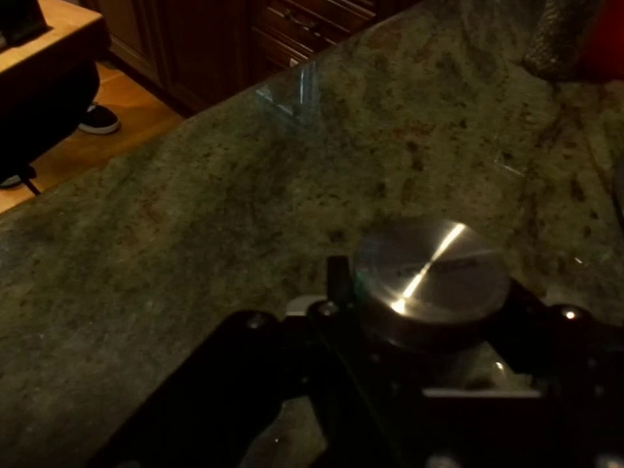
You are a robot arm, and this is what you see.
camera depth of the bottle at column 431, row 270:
13.5 cm
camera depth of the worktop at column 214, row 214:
26.4 cm
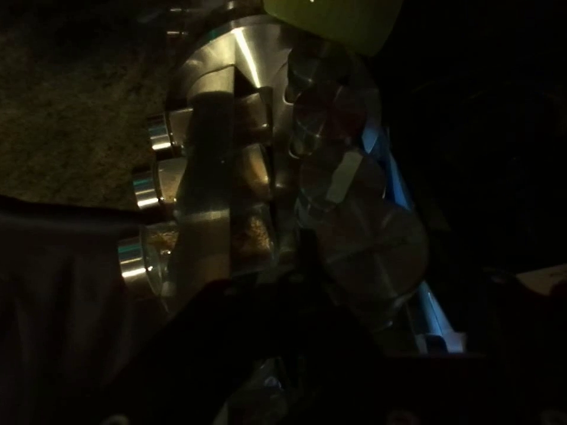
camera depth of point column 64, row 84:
37.7 cm
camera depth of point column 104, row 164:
44.4 cm
